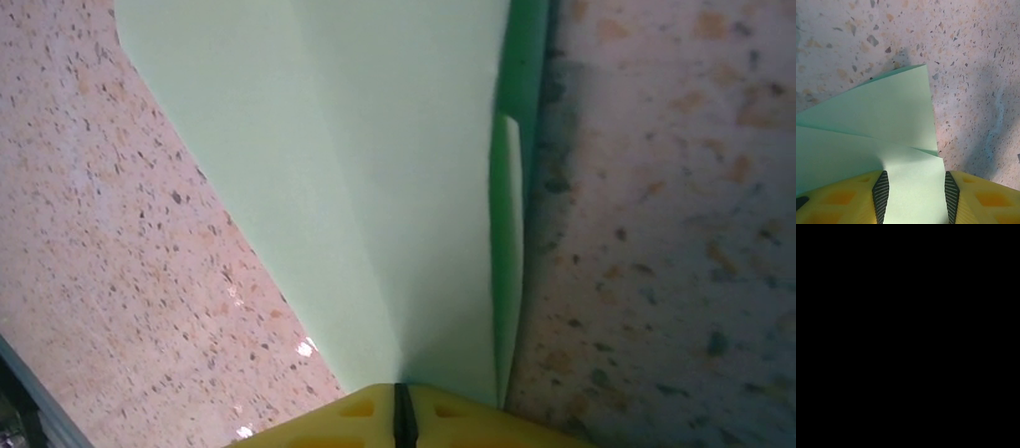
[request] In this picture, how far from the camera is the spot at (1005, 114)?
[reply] about 17.4 centimeters
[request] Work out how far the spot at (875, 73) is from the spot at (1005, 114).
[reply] about 14.8 centimeters
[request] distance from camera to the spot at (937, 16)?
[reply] about 8.6 centimeters
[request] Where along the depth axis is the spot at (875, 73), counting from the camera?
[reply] about 7.5 centimeters
